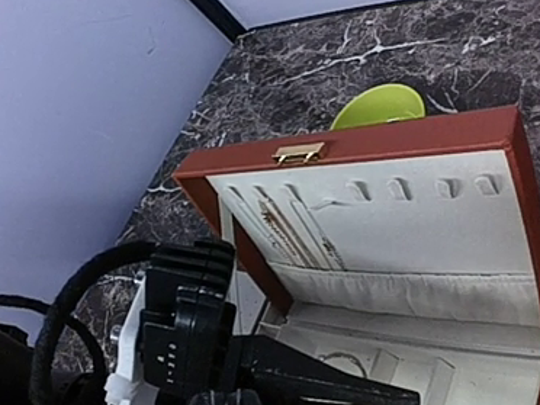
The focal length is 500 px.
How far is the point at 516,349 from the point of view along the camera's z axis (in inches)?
11.55

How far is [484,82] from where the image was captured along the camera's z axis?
49.4 cm

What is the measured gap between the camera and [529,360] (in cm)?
28.6

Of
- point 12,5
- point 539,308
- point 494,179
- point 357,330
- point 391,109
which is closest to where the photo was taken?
point 494,179

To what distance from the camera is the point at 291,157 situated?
27.4 cm

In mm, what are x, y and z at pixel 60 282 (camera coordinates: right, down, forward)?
(-352, 140, 784)

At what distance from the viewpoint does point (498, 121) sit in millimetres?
203

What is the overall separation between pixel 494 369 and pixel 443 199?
0.540 feet

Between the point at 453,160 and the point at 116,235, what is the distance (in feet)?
2.355

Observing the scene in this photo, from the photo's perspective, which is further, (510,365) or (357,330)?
(357,330)

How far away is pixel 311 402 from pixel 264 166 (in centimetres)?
13.8

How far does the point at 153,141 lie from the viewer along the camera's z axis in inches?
34.51

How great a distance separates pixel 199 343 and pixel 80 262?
0.738 metres

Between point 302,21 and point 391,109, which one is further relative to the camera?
point 302,21

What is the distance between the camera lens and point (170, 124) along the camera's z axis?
0.899m

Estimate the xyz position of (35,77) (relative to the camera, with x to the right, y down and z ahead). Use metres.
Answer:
(-0.374, -0.197, 0.716)

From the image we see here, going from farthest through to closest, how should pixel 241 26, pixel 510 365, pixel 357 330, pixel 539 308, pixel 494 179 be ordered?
pixel 241 26 > pixel 357 330 > pixel 510 365 > pixel 539 308 > pixel 494 179

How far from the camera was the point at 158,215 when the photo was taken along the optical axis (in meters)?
0.755

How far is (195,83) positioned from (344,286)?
655 millimetres

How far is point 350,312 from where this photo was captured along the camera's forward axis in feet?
1.279

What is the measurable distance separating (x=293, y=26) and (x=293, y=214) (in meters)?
0.557

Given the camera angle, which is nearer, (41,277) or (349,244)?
(349,244)

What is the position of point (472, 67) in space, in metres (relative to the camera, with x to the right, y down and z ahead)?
(0.230, -0.147, 0.515)
